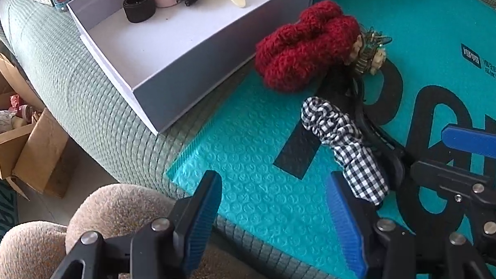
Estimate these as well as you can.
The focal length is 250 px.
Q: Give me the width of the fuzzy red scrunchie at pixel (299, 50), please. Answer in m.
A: ~0.043 m.
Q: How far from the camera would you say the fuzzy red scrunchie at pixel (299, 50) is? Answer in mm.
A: ~178 mm.
